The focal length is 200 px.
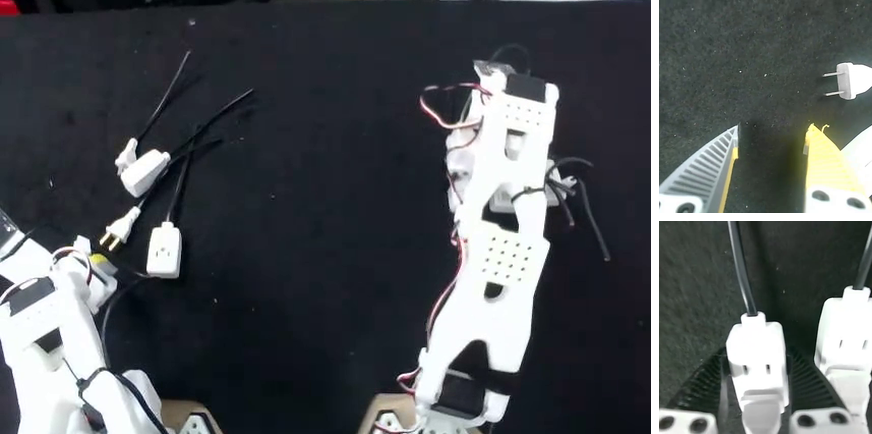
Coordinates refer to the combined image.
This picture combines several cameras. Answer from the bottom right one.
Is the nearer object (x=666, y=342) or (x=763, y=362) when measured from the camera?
(x=763, y=362)

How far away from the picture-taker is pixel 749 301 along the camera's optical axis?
0.097 meters

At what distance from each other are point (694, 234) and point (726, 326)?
0.176ft

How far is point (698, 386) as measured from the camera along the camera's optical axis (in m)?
0.093

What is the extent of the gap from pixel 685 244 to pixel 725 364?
0.212 ft

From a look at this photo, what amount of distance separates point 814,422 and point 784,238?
81 millimetres

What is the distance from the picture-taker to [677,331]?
5.13 inches

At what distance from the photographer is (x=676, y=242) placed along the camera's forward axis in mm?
101

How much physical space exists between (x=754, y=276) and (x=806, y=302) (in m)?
0.033

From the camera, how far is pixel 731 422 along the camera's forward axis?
177 mm

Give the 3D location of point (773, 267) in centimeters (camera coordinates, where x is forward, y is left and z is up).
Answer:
(10.5, -0.4, 3.2)

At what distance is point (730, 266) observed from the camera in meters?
0.106

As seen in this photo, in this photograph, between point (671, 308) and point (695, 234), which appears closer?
point (695, 234)

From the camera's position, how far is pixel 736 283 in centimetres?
11.1

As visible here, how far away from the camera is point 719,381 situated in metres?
0.096

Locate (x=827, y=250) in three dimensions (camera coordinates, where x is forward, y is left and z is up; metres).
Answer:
(0.100, -0.031, 0.038)

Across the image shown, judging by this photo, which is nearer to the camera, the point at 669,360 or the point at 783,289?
the point at 783,289
